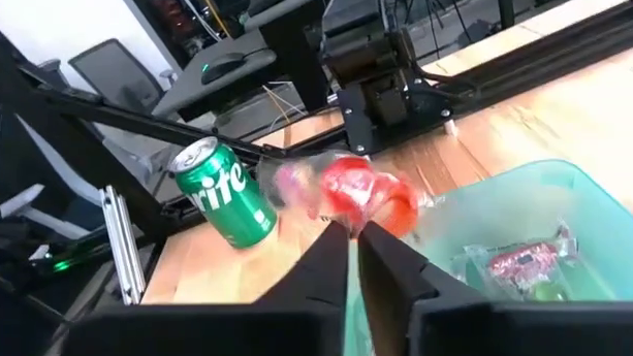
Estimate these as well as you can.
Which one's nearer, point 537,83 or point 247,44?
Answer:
Point 537,83.
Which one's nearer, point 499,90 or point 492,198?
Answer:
Point 492,198.
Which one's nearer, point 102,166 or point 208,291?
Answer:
Point 208,291.
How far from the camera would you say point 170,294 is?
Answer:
Approx. 390 mm.
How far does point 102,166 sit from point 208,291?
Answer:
Approx. 212 mm.
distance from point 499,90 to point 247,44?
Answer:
Approx. 745 mm.
